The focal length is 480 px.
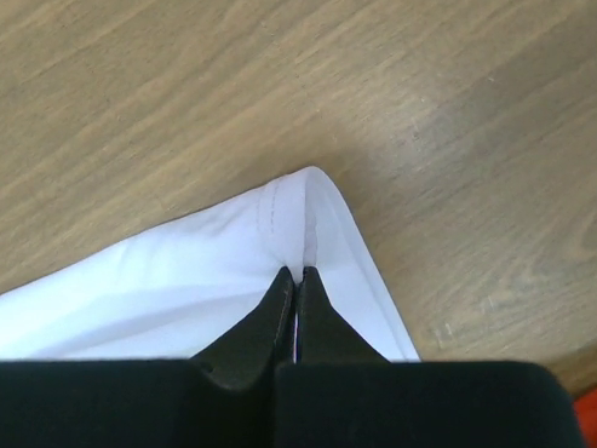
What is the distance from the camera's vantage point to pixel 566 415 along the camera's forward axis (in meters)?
0.03

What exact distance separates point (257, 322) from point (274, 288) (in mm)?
25

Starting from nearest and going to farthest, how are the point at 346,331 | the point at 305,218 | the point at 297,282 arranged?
the point at 346,331 < the point at 297,282 < the point at 305,218

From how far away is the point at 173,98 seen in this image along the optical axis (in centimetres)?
18.9

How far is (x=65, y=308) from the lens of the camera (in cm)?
20.1

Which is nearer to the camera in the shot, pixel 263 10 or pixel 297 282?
pixel 297 282

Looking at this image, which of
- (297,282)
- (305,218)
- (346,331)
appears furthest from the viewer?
(305,218)

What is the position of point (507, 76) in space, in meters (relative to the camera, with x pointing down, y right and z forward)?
(-0.057, 0.081, 0.179)

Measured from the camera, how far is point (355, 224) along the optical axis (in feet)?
0.62

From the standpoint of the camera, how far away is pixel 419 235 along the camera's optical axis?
18.8 centimetres

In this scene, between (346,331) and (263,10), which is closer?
(346,331)

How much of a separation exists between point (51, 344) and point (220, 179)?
0.10 metres

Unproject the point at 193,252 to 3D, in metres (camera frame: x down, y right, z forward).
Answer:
(0.011, -0.042, 0.191)

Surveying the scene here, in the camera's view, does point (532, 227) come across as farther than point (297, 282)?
Yes

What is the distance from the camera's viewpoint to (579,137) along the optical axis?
17.9 centimetres

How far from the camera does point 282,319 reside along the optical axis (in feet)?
0.33

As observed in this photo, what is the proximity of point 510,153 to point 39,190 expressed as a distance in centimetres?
19.0

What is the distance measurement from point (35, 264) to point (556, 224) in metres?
0.21

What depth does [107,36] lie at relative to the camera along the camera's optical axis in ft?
0.62

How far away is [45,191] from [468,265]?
17.4 centimetres

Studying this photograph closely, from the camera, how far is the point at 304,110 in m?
0.19

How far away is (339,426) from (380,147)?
0.534 feet

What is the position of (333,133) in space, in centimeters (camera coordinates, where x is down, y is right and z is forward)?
(-3.6, 1.4, 18.6)
